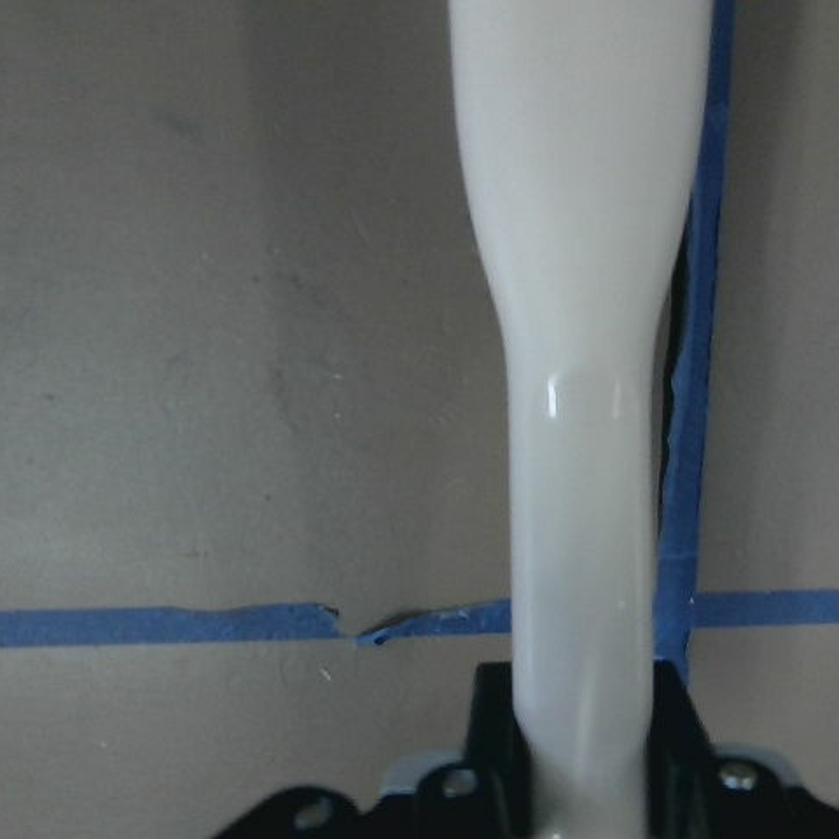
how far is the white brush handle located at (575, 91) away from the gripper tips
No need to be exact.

About 11 centimeters.

